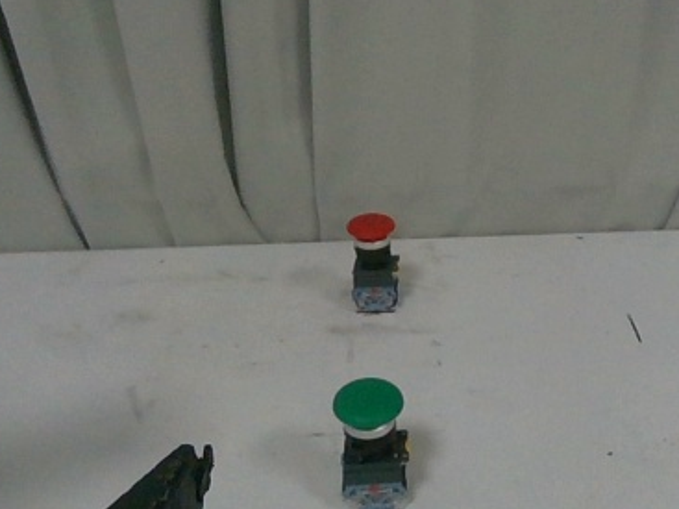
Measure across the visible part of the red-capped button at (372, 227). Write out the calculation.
Actual size ≈ 3.8 cm
Edge pixels: (346, 227), (395, 227)
Apparent size = 395 − 346 = 49 px
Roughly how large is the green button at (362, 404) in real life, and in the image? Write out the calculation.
Actual size ≈ 3.7 cm
Edge pixels: (333, 404), (402, 404)
Apparent size = 402 − 333 = 69 px
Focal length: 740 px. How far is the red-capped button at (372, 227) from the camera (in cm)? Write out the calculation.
Depth = focal length × actual size / apparent size = 740 × 3.8 / 49 = 57.4 cm
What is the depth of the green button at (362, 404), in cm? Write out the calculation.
Depth = focal length × actual size / apparent size = 740 × 3.7 / 69 = 39.7 cm
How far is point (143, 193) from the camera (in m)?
0.675
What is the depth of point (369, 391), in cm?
40.2
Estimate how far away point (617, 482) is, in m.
0.445
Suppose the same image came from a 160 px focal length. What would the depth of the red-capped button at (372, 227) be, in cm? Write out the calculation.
Depth = focal length × actual size / apparent size = 160 × 3.8 / 49 = 12.4 cm
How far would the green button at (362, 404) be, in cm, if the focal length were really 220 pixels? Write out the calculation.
Depth = focal length × actual size / apparent size = 220 × 3.7 / 69 = 11.8 cm
